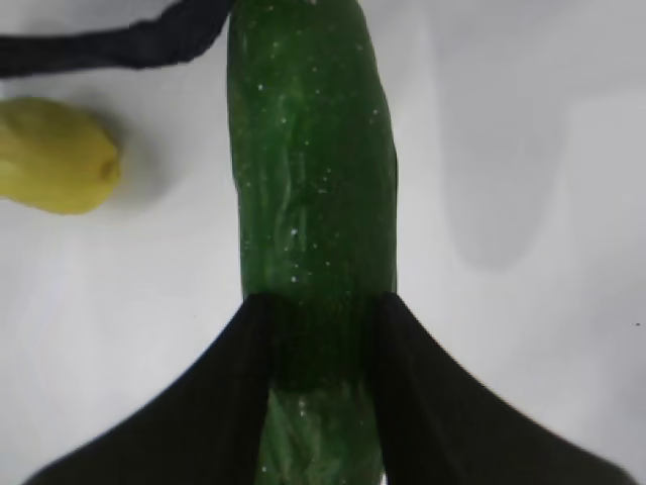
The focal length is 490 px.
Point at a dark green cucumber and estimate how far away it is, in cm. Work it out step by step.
Position in the image: (308, 152)
Edges: (240, 247), (395, 236)
Apparent size = √((395 - 240)² + (247 - 236)²) = 155 px
Real size ≈ 3.8 cm
Distance from the camera = focal length · real size / apparent size = 490 · 3.8 / 155 = 12.0 cm
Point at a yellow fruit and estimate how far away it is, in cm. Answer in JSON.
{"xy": [50, 156], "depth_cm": 22.1}
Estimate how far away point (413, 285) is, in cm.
24.8
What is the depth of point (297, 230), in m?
0.111
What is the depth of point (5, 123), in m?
0.209
